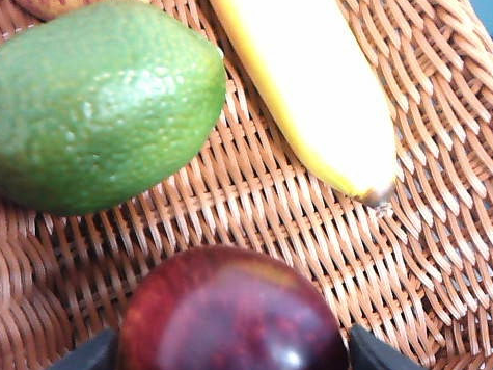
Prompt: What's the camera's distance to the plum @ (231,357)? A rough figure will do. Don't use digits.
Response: Eleven centimetres.

